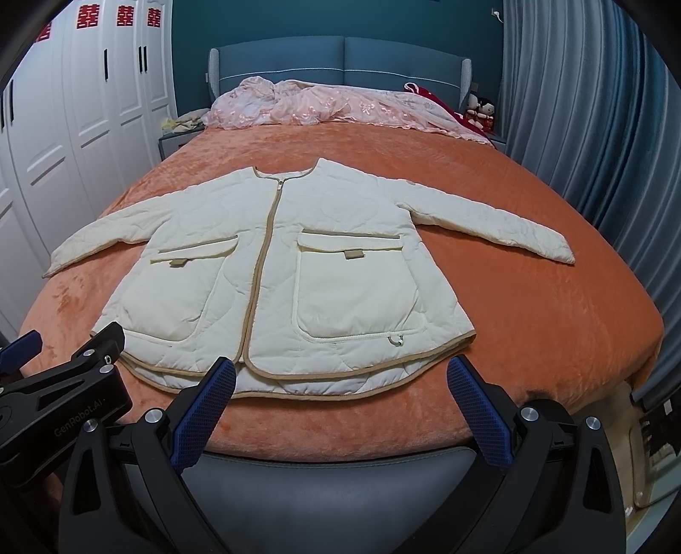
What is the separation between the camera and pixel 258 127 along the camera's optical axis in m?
1.219

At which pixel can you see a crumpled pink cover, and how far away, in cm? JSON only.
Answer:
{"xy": [323, 104], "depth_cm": 122.0}

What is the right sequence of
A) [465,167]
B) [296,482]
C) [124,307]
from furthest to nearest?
[465,167], [124,307], [296,482]

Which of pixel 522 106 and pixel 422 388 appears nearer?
pixel 422 388

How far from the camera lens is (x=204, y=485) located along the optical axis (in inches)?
7.44

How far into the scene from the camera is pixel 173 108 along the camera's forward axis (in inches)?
58.29

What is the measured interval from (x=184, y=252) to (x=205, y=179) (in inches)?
17.63

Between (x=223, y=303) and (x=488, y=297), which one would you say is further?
(x=488, y=297)

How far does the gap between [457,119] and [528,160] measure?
0.650 metres

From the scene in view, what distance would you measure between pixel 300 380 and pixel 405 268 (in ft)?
0.668

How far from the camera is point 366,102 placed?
126.6cm

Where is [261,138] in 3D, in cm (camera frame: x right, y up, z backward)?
(-35.8, 67.3, -102.3)

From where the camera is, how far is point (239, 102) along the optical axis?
1.206 meters

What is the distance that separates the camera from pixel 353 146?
918 mm

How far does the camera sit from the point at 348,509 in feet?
0.603

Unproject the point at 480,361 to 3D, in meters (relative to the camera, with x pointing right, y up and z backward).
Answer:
(0.168, -0.089, -0.279)

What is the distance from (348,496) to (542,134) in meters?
2.123

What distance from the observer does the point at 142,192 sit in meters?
0.647
